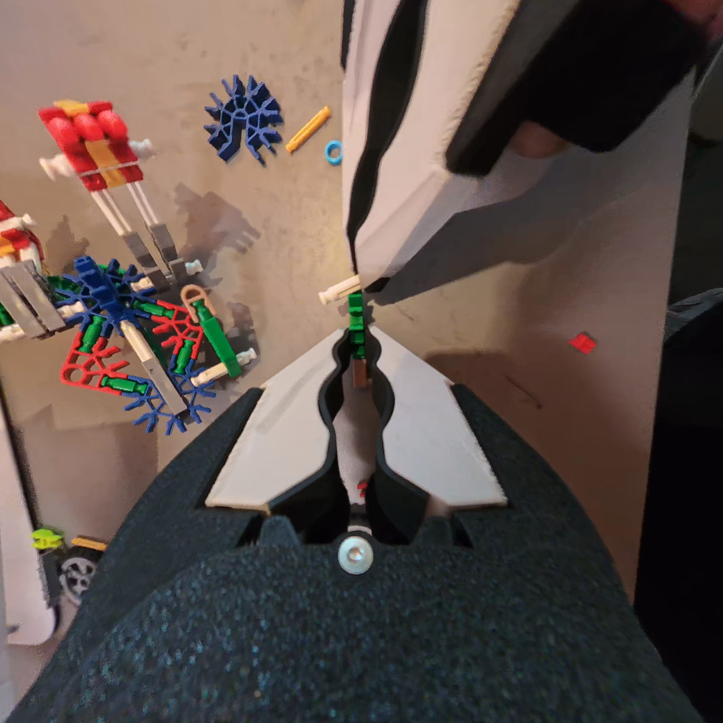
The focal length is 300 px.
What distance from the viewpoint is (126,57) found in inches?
6.00

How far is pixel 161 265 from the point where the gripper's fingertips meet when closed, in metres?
0.118

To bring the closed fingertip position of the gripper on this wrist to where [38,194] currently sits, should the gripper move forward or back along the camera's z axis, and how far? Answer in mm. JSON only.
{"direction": "forward", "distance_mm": 20}

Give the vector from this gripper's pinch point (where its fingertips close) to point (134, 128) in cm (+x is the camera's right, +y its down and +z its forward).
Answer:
(-11.8, -10.6, 0.6)

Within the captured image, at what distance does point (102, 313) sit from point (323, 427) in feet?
0.441

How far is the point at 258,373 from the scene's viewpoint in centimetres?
16.7

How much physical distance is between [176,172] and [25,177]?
0.310 feet

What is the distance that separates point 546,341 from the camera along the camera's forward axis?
14.2 cm

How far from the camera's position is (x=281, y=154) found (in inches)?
5.83

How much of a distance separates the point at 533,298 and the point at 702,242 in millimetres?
641

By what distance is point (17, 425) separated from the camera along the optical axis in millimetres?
199

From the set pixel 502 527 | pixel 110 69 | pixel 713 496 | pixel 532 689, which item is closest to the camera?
pixel 532 689

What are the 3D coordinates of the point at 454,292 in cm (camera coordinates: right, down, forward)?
(4.4, -3.3, 14.5)

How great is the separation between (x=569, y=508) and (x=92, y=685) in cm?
8.1

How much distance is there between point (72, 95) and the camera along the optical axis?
0.160m

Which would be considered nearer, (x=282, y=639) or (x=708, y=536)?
(x=282, y=639)

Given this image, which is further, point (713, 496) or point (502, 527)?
point (713, 496)

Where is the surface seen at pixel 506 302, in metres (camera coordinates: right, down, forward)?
(0.068, -0.028, 0.142)

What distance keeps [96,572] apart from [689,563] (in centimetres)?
22.2

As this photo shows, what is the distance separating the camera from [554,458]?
0.148 meters

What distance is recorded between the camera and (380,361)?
0.353 feet

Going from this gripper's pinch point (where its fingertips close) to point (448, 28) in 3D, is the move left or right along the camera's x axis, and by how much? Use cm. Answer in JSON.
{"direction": "right", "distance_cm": 1.7}

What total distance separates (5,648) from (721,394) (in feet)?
1.233

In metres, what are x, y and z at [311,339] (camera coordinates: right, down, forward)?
(-0.026, -0.012, 0.160)

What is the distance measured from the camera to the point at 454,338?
0.148m

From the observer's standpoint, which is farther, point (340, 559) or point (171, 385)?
point (171, 385)

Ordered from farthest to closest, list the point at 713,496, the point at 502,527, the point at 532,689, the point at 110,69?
1. the point at 110,69
2. the point at 713,496
3. the point at 502,527
4. the point at 532,689
